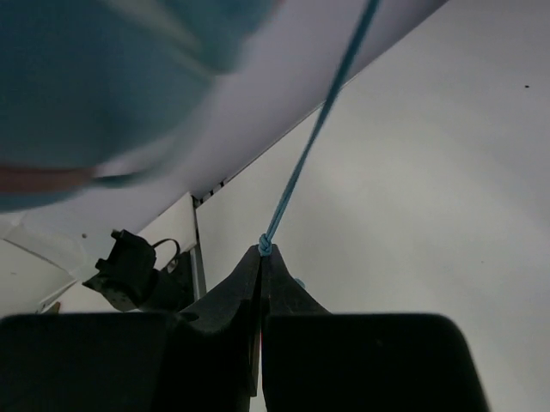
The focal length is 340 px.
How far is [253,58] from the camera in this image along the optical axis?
2.053ft

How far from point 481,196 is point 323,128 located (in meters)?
0.31

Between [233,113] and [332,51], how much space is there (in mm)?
224

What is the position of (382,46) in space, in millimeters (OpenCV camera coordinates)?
(208, -318, 662)

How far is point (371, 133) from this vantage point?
1.637 feet

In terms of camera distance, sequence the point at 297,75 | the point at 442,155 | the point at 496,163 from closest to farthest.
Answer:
1. the point at 496,163
2. the point at 442,155
3. the point at 297,75

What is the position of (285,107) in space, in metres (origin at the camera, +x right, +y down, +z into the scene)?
(0.018, -0.205, 0.689)

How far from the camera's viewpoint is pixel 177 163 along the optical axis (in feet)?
2.33

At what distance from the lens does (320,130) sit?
23.01 inches

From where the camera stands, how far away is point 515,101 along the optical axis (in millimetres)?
381

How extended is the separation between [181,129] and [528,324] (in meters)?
0.61

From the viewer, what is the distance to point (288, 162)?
0.58 m

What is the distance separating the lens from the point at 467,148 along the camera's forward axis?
38.0 centimetres

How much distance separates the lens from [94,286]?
434 mm

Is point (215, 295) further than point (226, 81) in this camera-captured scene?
No

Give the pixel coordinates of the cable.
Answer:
[318, 129]

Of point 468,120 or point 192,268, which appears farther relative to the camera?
point 192,268

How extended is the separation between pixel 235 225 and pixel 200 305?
0.48 m
